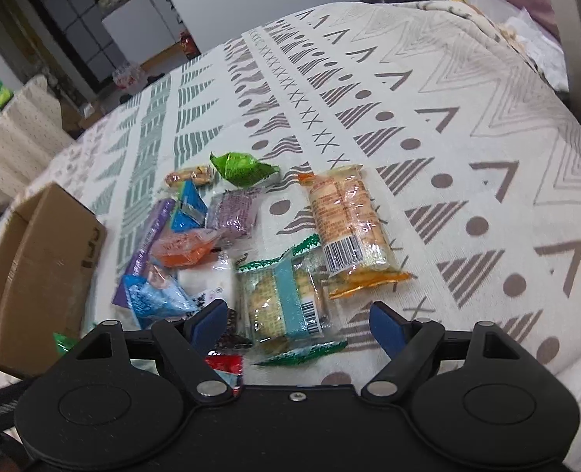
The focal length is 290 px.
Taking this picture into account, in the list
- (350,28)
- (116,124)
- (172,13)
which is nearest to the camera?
(350,28)

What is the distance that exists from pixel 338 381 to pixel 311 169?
16.9cm

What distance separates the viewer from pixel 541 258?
13.1cm

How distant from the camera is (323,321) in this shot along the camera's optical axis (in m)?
0.157

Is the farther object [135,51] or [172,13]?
[135,51]

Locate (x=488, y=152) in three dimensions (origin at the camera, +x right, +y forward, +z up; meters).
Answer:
(0.158, 0.185, 0.066)

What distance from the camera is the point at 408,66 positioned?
0.891 ft

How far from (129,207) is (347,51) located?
348 millimetres

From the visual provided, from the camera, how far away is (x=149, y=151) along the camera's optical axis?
0.372 meters

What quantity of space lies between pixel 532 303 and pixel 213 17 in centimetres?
159.6

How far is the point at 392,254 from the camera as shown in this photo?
177mm

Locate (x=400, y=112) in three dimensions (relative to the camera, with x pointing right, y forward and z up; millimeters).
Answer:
(103, 241, 116)

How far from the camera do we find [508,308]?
0.128 metres

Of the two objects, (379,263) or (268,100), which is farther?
(268,100)

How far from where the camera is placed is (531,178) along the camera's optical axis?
0.157m

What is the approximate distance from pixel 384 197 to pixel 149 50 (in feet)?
9.278

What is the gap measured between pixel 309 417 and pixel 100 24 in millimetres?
3516

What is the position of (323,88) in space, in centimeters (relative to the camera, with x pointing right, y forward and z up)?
(3.7, 30.2, 16.9)

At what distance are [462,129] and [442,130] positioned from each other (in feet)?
0.060

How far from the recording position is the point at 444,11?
9.98 inches

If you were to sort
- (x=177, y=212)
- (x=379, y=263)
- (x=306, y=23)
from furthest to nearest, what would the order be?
1. (x=306, y=23)
2. (x=177, y=212)
3. (x=379, y=263)

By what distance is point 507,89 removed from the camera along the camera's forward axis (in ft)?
0.633

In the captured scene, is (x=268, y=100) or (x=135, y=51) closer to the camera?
(x=268, y=100)
